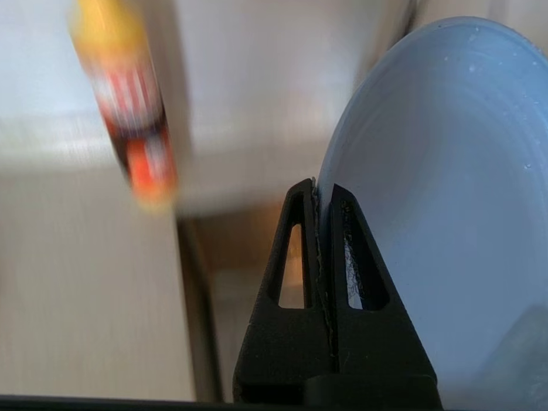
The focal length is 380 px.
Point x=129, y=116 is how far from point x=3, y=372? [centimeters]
24.3 centimeters

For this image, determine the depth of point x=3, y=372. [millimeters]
318 millimeters

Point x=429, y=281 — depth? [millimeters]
174 millimeters

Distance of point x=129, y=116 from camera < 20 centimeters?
no

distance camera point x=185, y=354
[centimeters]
33.6 centimeters

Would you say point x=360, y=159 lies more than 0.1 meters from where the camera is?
yes

